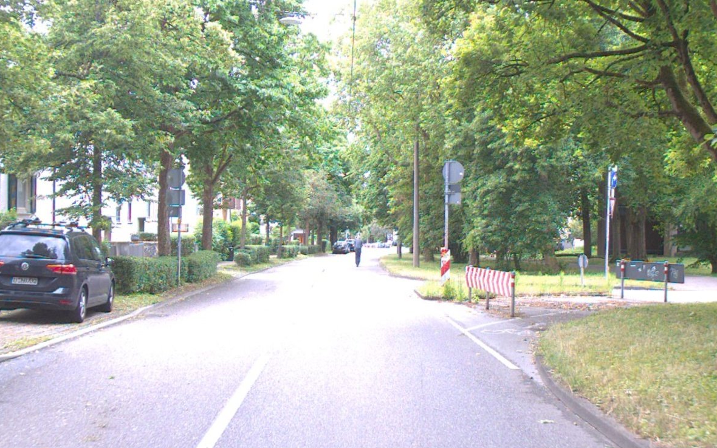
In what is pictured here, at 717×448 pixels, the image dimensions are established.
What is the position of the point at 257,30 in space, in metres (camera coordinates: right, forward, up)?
(-2.79, 27.42, 5.14)

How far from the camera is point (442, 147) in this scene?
5054cm

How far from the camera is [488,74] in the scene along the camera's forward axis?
74.2 ft

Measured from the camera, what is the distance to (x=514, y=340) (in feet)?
52.0

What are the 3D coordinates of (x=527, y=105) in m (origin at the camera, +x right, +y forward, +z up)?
(4.20, 24.37, 2.79)

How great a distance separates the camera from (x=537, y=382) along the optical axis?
11.0 metres

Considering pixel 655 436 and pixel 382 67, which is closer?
pixel 655 436

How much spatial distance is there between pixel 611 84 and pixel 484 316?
7.00 m

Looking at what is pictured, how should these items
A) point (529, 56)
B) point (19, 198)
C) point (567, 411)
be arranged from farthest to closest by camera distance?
point (19, 198)
point (529, 56)
point (567, 411)

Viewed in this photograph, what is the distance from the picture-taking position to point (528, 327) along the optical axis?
18581 millimetres

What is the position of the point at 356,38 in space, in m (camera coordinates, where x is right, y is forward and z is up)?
(-0.08, 51.66, 9.29)

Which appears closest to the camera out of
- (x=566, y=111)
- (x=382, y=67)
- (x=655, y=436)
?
(x=655, y=436)

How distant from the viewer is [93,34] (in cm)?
2154

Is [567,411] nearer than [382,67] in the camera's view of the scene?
Yes

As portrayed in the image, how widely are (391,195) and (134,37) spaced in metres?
49.3

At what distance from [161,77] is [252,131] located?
10.9m

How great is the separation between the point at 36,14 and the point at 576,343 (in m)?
8.51

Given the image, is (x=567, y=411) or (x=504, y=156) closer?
(x=567, y=411)

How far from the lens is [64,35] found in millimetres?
22119

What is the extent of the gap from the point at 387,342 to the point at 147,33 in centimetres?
963

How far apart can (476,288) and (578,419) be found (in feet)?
60.7

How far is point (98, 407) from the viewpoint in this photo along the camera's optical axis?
897cm

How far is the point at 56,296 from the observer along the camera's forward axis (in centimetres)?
1734
